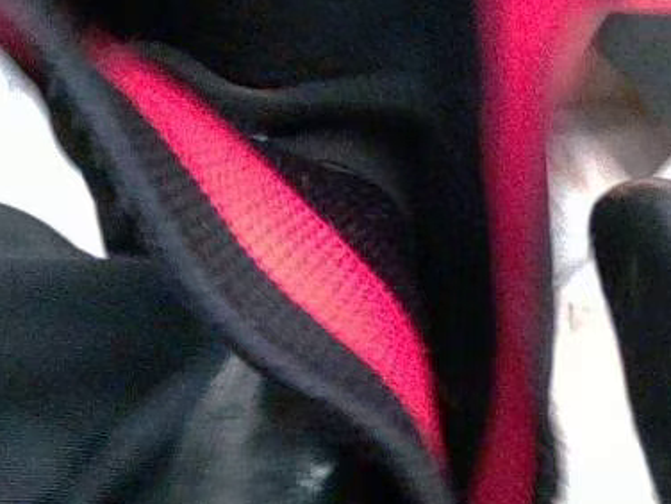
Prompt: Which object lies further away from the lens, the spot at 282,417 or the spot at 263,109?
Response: The spot at 263,109.

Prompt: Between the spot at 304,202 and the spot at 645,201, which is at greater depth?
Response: The spot at 645,201.

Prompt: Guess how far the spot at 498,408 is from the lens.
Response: 6.2 cm.

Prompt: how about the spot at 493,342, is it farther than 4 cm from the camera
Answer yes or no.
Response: Yes.

